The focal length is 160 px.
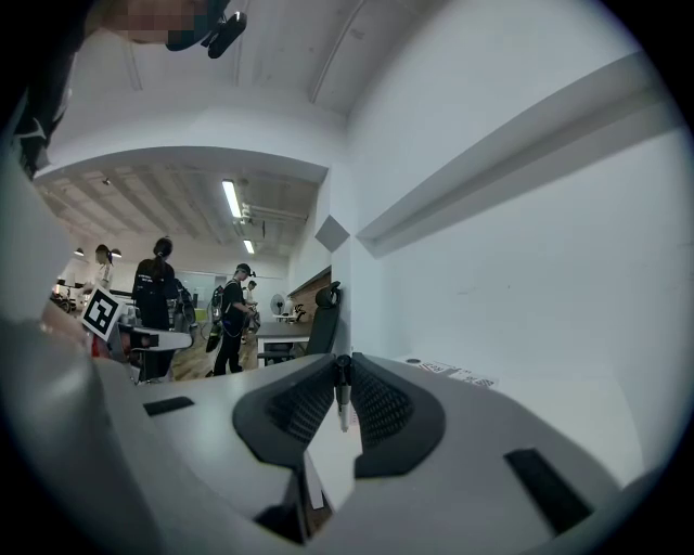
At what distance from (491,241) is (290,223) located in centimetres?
408.3

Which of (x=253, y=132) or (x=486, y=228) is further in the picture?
(x=253, y=132)

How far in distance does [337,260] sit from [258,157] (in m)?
1.090

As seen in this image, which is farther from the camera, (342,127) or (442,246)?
(342,127)

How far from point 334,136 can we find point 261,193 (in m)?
2.284

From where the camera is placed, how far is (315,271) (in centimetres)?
224.8

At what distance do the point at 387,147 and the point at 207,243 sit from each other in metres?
6.393

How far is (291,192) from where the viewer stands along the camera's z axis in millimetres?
2947

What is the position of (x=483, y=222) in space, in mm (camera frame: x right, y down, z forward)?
(496, -190, 482)

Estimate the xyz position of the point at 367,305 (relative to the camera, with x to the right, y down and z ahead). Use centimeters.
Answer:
(12.9, 19.7, 103.9)

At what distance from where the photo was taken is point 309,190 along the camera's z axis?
9.496 ft

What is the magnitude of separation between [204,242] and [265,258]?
2.426 metres

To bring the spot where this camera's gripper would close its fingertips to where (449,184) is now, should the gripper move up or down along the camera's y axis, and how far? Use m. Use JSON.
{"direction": "up", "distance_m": 0.421}

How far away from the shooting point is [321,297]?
3.675ft

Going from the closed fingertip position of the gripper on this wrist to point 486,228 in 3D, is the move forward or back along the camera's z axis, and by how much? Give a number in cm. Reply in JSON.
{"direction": "forward", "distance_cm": 36.5}

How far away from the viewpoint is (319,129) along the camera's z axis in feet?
4.262

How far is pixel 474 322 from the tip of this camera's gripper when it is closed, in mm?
629

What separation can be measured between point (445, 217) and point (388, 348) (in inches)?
30.87

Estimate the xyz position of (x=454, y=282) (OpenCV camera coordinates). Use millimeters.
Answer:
(434, 31, 591)

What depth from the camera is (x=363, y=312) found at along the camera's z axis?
1.021 m

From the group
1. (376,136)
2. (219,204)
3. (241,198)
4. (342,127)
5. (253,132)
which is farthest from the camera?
(219,204)

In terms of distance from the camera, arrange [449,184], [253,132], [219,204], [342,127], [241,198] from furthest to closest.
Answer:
[219,204], [241,198], [342,127], [253,132], [449,184]

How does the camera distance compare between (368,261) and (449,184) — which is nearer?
(449,184)

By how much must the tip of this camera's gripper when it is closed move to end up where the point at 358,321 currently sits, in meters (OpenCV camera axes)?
(0.077, 0.239, 0.890)

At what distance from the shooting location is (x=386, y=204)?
783 millimetres

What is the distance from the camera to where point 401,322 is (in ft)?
2.809

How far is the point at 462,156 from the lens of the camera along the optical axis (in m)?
0.411
